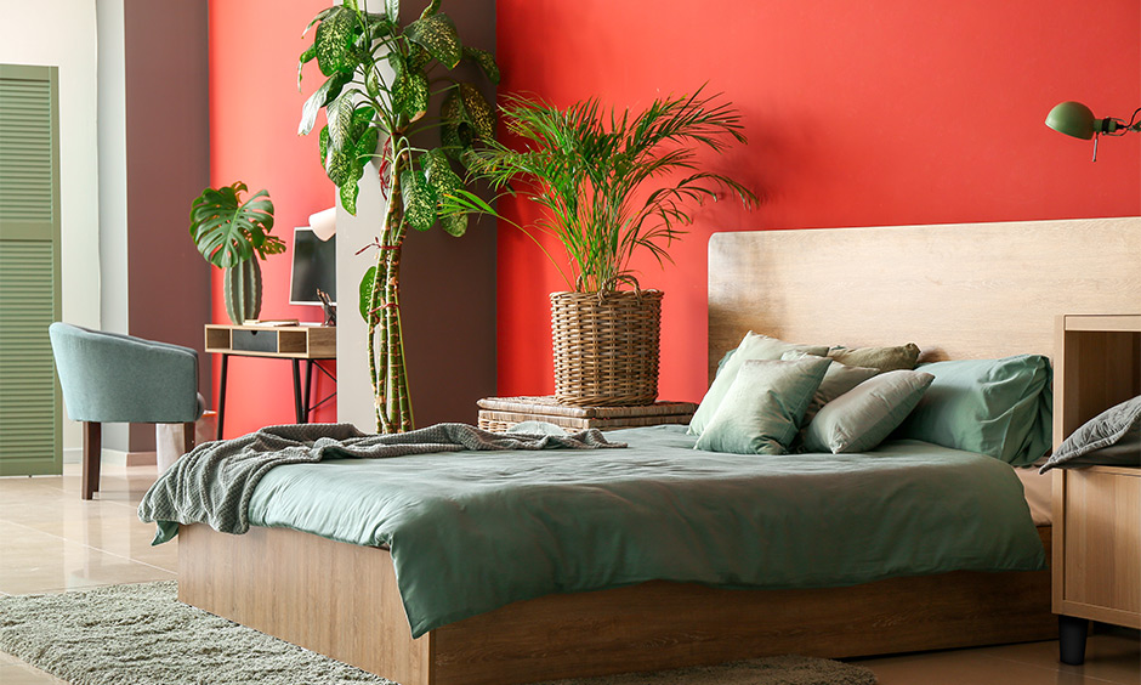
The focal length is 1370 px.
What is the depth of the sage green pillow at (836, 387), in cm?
384.8
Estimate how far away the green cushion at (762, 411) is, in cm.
375.8
